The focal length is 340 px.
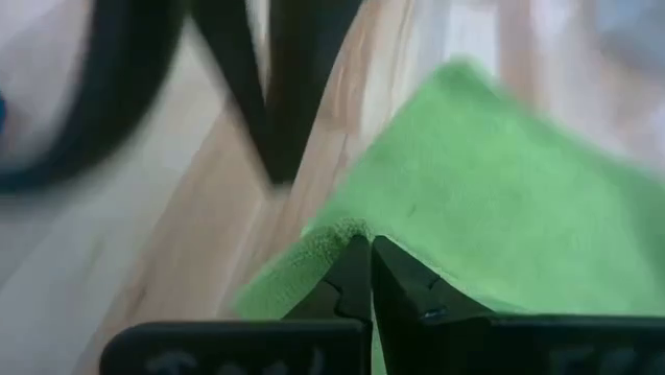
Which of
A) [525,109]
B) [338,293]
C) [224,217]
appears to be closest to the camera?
[338,293]

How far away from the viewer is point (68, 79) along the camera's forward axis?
19.8 cm

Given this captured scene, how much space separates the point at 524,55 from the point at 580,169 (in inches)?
4.55

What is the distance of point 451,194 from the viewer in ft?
0.643

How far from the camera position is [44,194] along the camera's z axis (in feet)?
0.532

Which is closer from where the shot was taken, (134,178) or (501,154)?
(134,178)

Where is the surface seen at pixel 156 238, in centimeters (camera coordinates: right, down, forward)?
(-8.4, 2.4, 16.1)

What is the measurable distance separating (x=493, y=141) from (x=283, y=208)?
146mm

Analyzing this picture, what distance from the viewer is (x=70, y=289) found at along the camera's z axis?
0.144 metres

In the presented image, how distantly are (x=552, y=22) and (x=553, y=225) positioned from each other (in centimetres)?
23.1

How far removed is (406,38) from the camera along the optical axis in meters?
0.271

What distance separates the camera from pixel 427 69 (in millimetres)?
256

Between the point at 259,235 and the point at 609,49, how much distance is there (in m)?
0.351

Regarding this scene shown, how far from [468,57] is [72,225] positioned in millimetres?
285

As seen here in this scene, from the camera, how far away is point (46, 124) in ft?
0.595

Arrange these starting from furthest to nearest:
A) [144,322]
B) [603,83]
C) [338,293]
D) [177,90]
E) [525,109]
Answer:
[603,83], [525,109], [177,90], [144,322], [338,293]

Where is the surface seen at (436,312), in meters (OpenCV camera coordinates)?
(0.019, 0.022, 0.060)

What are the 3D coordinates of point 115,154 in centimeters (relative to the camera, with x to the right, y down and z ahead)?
(-11.5, -1.8, 17.9)

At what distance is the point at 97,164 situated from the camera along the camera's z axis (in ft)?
0.573

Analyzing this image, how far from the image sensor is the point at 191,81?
0.213 m

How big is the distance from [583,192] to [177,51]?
0.920 feet

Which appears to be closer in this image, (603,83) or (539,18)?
(603,83)
